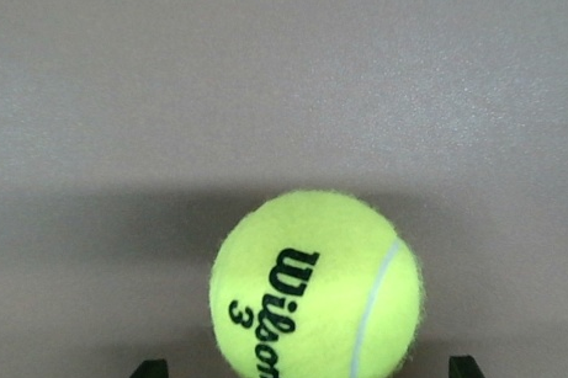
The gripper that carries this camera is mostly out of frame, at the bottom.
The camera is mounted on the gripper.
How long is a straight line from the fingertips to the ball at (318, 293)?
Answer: 4.9 cm
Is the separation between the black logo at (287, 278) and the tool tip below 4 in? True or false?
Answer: True
